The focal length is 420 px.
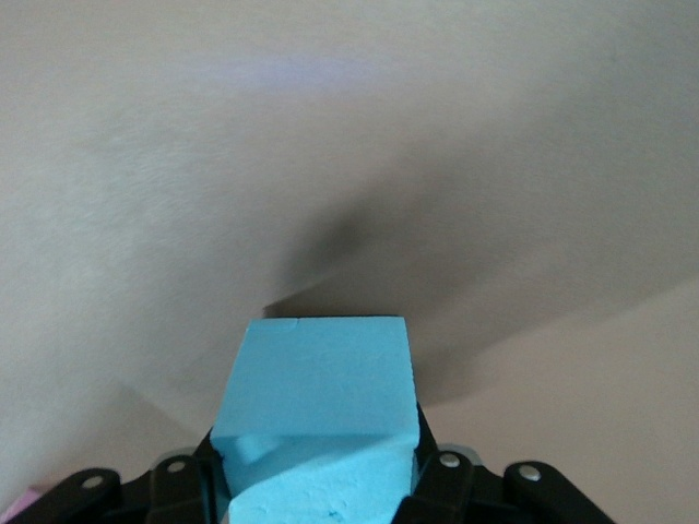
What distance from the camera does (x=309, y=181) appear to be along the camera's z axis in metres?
0.151

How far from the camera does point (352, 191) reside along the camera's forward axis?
15.2 cm

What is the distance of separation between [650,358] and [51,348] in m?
0.265

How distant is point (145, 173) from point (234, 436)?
3.85 inches

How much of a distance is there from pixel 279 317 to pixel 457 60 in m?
0.117

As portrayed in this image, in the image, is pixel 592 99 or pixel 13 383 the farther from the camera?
pixel 13 383

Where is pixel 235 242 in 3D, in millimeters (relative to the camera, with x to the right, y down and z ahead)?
(-45, -8, 163)

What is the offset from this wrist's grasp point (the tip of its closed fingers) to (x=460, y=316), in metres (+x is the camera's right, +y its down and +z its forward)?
(0.055, -0.038, 0.010)

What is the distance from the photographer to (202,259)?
16.7cm

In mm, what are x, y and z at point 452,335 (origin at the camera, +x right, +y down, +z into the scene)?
(42, 30, 178)

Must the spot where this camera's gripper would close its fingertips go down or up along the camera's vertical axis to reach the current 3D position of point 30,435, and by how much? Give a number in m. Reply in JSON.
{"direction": "down", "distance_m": 0.029}

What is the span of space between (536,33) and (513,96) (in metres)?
0.019

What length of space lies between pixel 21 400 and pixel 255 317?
0.436 feet

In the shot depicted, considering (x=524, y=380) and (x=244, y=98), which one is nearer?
(x=244, y=98)

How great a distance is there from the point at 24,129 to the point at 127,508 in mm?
131

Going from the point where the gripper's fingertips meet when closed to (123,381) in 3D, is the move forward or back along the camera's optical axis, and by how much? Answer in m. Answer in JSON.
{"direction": "forward", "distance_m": 0.034}

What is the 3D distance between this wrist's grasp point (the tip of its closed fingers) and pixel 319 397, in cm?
3.6

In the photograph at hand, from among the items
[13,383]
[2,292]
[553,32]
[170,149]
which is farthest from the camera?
[13,383]

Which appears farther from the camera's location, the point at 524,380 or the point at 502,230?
the point at 524,380

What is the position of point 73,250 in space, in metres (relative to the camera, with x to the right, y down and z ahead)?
(-0.112, -0.005, 0.168)

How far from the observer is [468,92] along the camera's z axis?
0.136 m

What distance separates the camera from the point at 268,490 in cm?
12.9

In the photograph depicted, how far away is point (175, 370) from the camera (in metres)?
0.194

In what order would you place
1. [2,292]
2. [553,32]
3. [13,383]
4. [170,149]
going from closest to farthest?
[553,32], [170,149], [2,292], [13,383]

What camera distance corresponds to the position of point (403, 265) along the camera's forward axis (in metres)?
0.164

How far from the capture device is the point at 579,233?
0.509 ft

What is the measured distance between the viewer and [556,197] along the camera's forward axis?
0.150 meters
